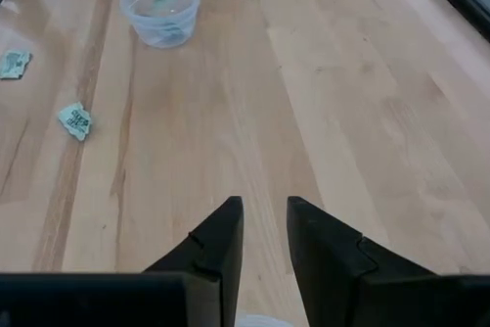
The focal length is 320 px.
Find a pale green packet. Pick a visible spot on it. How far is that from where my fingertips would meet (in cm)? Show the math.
Where the fingertips would meet: pixel (264, 208), depth ≈ 10.9 cm
Pale green packet: pixel (75, 118), depth ≈ 35.8 cm
Forward = object depth - fingertip depth = 35.8 - 10.9 = 24.9 cm
Right of the fingertips ≈ -19.0 cm
Down from the fingertips ≈ -5.9 cm
Total distance = sqrt(forward^2 + right^2 + down^2) = sqrt(24.9^2 + (-19.0)^2 + (-5.9)^2) = 31.9 cm
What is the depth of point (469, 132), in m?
0.342
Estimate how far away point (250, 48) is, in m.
0.433
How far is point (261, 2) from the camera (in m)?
0.502
